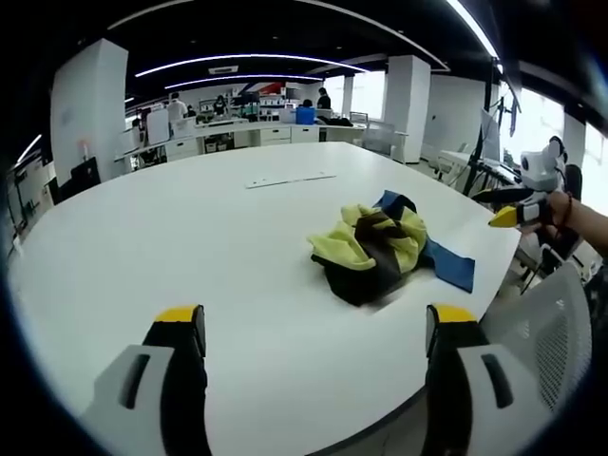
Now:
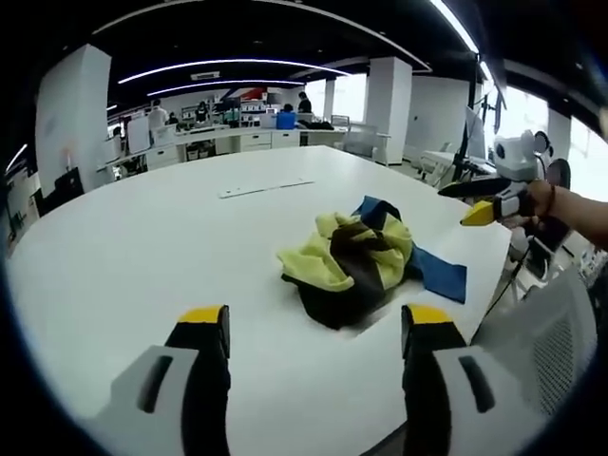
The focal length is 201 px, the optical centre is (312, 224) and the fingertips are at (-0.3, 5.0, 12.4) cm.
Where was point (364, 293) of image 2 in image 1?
[383, 274]
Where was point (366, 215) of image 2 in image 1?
[386, 207]
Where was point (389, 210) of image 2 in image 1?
[406, 204]
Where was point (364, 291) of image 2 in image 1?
[383, 272]
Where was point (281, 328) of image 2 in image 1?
[309, 304]
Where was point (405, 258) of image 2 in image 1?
[419, 247]
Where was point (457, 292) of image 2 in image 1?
[465, 282]
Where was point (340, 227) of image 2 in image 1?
[363, 216]
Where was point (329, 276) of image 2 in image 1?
[354, 257]
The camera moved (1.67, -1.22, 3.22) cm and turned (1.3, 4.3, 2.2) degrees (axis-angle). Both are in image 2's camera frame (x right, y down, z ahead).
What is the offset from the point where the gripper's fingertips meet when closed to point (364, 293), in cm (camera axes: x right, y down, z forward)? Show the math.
Match in image 1: (383, 274)
Lens distortion: too large to triangulate
Depth by eye ≈ 21.0 cm
Right of the camera ≈ 5.7 cm
Down from the camera ≈ 7.7 cm
Offset = (right, down, depth) − fingertips = (5.7, 7.7, 21.0) − (-0.3, 5.0, 12.4) = (6.0, 2.7, 8.6) cm
Between the fingers? no
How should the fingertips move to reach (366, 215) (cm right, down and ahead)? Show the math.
Match in image 1: (386, 207)
Lens distortion: small
Without the rotation = (386, 207) rotated by (-1.3, -4.3, -2.2) degrees = (369, 209)
Disparity in y = 209 − 215 = -6 px, too small to triangulate
Depth by eye ≈ 30.9 cm
Right of the camera ≈ 8.4 cm
Down from the camera ≈ -1.5 cm
Offset = (right, down, depth) − fingertips = (8.4, -1.5, 30.9) − (-0.3, 5.0, 12.4) = (8.7, -6.5, 18.5) cm
Between the fingers? no
